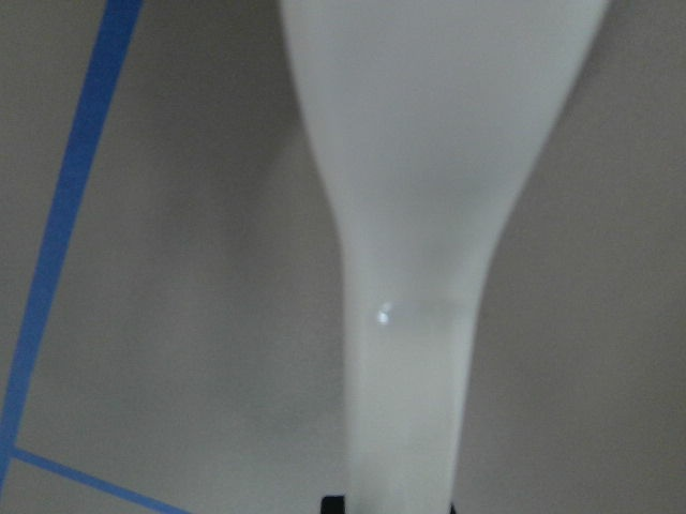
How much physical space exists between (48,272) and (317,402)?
13.1cm

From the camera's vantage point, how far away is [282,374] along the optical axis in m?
0.23

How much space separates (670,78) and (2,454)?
0.36m

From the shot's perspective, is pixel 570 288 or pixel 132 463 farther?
pixel 132 463

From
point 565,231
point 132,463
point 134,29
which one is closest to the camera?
point 134,29

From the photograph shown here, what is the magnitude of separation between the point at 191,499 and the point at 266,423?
0.08 m

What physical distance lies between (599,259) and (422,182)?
74 millimetres

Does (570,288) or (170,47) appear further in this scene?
(570,288)

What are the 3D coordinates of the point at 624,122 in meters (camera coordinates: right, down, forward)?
(0.091, -0.043, 0.160)

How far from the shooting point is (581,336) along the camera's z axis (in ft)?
0.67

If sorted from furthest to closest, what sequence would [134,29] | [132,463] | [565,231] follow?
[132,463]
[565,231]
[134,29]

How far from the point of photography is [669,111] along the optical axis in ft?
0.52

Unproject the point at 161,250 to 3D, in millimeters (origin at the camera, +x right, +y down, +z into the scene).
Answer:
(-74, -2, 199)

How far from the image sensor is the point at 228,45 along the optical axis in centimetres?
15.9

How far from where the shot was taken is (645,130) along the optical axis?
6.34 inches

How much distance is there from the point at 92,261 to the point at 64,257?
1.2 cm

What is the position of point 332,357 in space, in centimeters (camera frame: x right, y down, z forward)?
(-0.5, 4.5, 22.0)

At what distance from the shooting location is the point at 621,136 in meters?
0.16

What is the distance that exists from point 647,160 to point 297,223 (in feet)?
0.40

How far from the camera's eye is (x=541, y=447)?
237mm

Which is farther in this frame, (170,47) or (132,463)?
(132,463)

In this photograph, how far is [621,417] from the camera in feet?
0.73

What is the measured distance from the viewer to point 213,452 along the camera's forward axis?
25.9 cm
